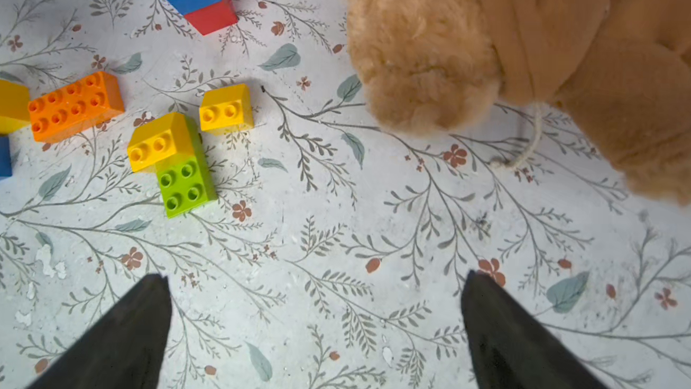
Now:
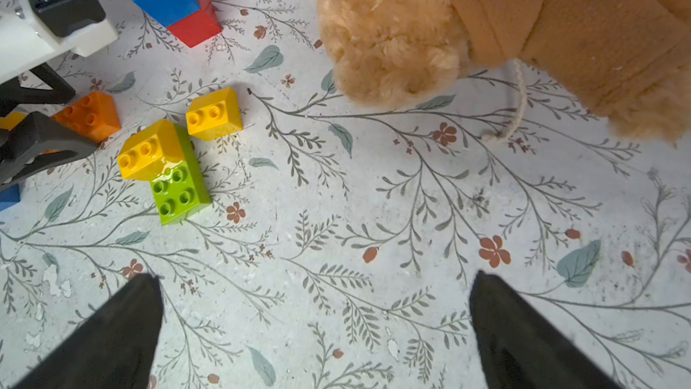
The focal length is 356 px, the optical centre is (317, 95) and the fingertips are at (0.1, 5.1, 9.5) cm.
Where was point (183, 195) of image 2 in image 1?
[192, 192]
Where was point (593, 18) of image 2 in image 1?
[630, 81]
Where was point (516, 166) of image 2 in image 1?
[520, 194]
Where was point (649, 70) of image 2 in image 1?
[677, 140]
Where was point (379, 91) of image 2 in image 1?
[411, 121]
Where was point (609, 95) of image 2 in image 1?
[634, 156]
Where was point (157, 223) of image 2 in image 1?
[160, 213]
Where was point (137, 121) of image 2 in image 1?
[143, 106]
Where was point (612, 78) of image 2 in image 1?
[640, 141]
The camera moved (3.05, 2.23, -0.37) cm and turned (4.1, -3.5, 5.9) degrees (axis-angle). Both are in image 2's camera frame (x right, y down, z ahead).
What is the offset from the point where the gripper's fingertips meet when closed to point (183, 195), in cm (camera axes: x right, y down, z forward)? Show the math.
In image 1: (192, 192)
Lens distortion: small
Corrected for the turn = (192, 192) rotated by (-4.1, 3.5, -5.9) degrees = (225, 229)
Shift in x = 225 - 183 = 42 px
Pixels from centre = 225 - 317 = -92 px
Depth = (focal length × move right - pixels from centre × move ahead) / shift = (356 × 3.05 - (-92) × (-0.37)) / 42 = (1085.8 - 34.04) / 42 = 1051.76 / 42 = 25.0 cm
Right of the camera ≈ -9.4 cm
Down from the camera ≈ 6.6 cm
From the fingertips = (right, down, depth) - fingertips = (-9.4, 6.6, 25.0) - (0.1, 5.1, 9.5) = (-9.5, 1.5, 15.5) cm
Between the fingers? no
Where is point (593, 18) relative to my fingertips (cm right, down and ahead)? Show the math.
In image 1: (630, 81)
Lens distortion: small
Corrected for the turn = (630, 81) rotated by (-4.1, 3.5, -5.9) degrees = (667, 71)
Shift in x = 667 - 593 = 74 px
Pixels from centre = 667 - 317 = 350 px
Depth = (focal length × move right - pixels from centre × move ahead) / shift = (356 × 3.05 - 350 × (-0.37)) / 74 = (1085.8 - (-129.5)) / 74 = 1215.3 / 74 = 16.4 cm
Right of the camera ≈ 12.8 cm
Down from the camera ≈ -3.3 cm
From the fingertips = (right, down, depth) - fingertips = (12.8, -3.3, 16.4) - (0.1, 5.1, 9.5) = (12.7, -8.4, 6.9) cm
Between the fingers? no
